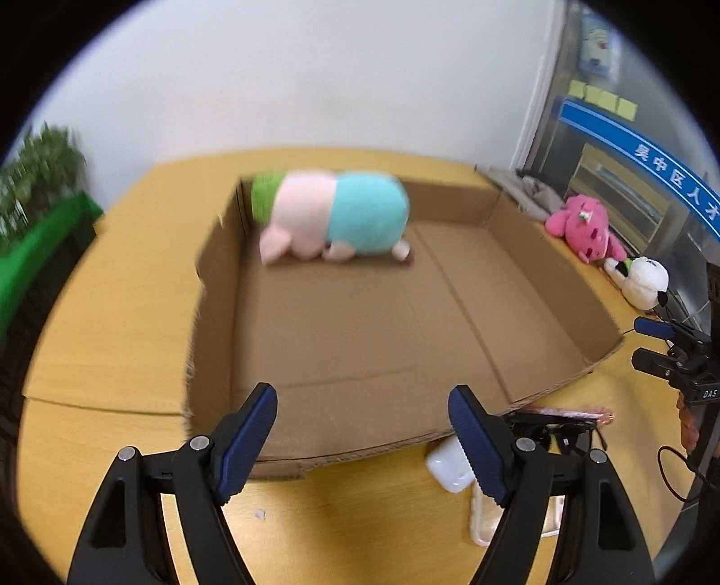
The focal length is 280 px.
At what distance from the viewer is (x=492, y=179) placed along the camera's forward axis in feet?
2.392

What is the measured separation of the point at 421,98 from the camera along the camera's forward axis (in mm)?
662

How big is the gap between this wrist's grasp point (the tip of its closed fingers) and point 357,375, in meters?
0.114

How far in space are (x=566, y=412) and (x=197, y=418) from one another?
13.76 inches

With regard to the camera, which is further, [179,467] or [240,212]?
[240,212]

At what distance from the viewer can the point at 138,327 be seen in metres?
0.238

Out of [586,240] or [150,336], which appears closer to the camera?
[150,336]

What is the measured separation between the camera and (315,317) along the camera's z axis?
0.279 meters

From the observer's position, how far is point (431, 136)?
0.772 meters

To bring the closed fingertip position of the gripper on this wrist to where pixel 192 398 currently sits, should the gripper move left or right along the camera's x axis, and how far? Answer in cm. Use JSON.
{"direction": "left", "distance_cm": 10.1}

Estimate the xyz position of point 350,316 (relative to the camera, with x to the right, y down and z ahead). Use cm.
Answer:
(-1.1, 0.5, 28.7)

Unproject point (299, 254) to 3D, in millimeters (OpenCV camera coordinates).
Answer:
(-74, -68, 319)

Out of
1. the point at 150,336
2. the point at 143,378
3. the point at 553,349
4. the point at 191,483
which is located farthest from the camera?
the point at 553,349

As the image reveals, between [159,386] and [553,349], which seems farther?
[553,349]

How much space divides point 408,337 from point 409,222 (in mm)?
242

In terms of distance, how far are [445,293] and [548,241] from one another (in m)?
0.196

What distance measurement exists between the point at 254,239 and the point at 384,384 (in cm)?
26.1

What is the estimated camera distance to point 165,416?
0.614 ft

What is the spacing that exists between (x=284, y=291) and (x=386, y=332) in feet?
0.391

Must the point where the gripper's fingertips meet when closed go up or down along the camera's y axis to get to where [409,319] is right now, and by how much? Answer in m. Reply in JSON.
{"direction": "up", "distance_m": 0.026}

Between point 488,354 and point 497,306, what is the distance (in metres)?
0.088

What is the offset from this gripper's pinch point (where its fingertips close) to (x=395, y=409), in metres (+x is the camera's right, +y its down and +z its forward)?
(0.030, 0.049, 0.095)

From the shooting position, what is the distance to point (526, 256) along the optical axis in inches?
15.34

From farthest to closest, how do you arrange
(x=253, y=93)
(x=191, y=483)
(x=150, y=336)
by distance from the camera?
1. (x=253, y=93)
2. (x=150, y=336)
3. (x=191, y=483)

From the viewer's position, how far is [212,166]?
0.575 m

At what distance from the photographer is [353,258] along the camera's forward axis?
35.1 centimetres

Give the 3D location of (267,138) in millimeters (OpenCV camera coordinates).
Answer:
(-282, -523, 679)
